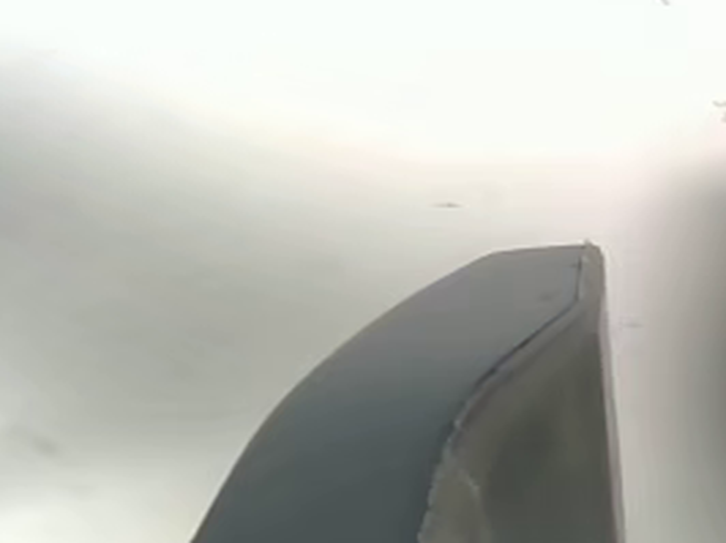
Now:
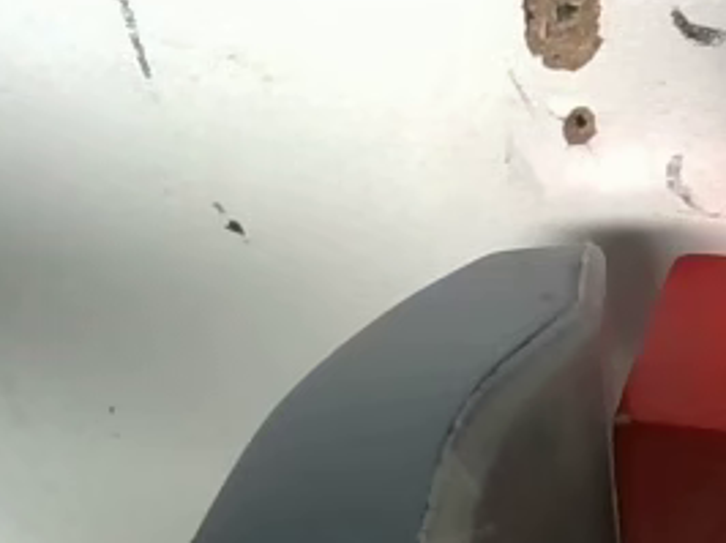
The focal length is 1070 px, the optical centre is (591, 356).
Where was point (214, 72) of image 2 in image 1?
out of view
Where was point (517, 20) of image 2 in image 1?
out of view
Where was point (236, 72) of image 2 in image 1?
out of view
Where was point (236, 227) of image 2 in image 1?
out of view
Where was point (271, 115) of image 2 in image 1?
out of view
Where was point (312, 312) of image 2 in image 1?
out of view
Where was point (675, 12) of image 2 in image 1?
out of view
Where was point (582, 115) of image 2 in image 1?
out of view
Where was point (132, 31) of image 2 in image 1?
out of view
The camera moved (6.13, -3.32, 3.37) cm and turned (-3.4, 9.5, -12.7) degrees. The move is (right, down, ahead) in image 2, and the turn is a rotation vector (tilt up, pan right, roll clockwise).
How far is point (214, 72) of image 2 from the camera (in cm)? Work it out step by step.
Same point in image 1: out of view, so can't triangulate
Depth ≈ 15.4 cm
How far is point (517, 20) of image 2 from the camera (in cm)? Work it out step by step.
Same point in image 1: out of view, so can't triangulate
Depth ≈ 13.9 cm
